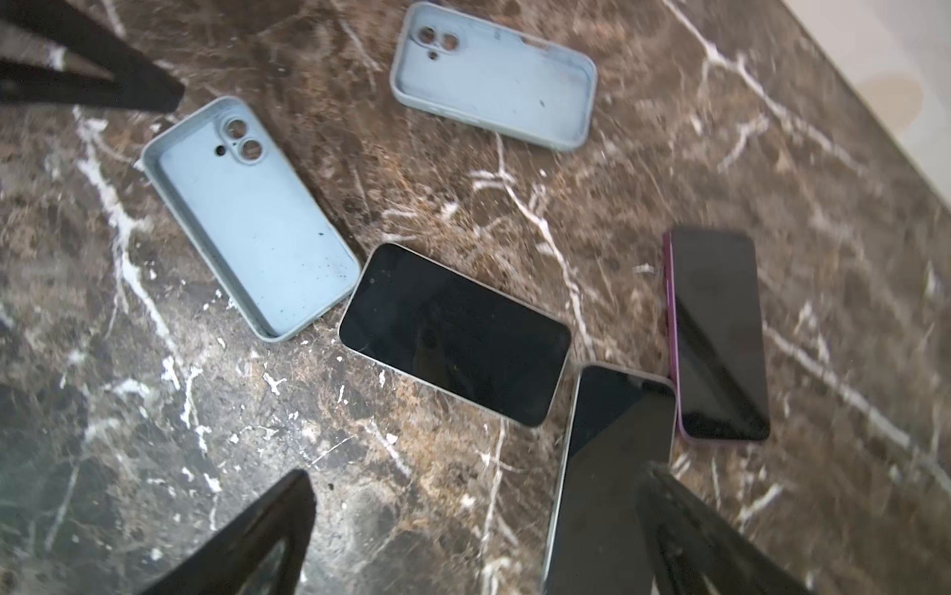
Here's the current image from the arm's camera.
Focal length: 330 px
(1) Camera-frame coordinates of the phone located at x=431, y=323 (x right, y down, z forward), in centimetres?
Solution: (-2.9, 1.7, 21.9)
